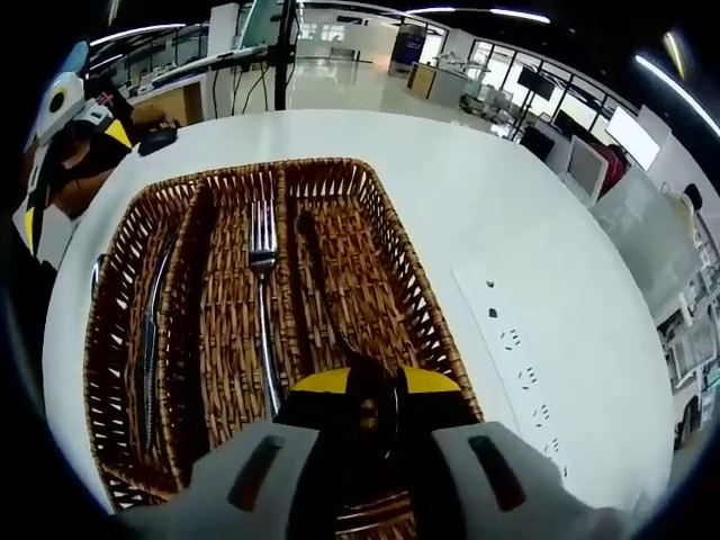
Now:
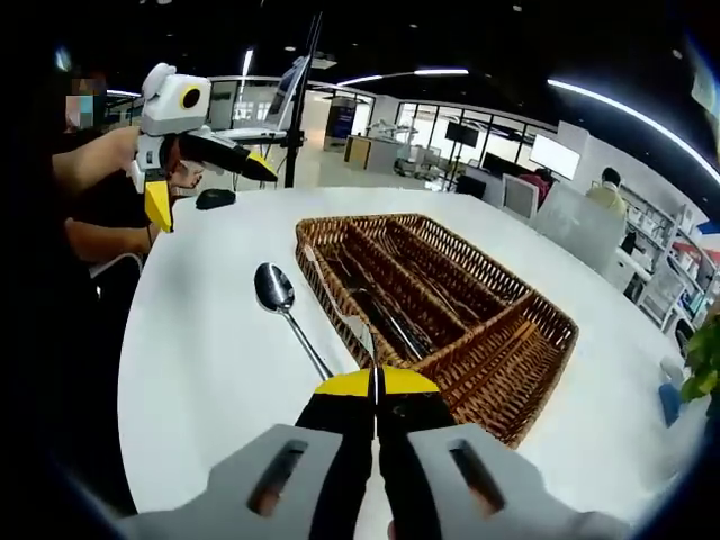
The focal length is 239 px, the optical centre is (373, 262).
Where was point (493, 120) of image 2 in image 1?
[572, 81]
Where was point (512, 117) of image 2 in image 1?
[593, 83]
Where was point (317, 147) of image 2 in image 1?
[382, 71]
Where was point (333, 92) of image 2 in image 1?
[401, 19]
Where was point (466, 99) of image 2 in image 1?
[546, 51]
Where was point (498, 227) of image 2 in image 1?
[544, 202]
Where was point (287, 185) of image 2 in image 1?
[277, 107]
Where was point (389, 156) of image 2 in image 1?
[455, 90]
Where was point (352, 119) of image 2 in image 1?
[421, 48]
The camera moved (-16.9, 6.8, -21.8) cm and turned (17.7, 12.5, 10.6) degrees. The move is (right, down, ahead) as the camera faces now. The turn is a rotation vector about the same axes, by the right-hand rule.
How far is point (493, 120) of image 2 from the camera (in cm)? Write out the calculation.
Same point in image 1: (572, 81)
Lens distortion: too large to triangulate
Depth ≈ 419.2 cm
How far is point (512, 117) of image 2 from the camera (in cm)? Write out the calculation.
Same point in image 1: (593, 83)
Lens distortion: too large to triangulate
Depth ≈ 384.7 cm
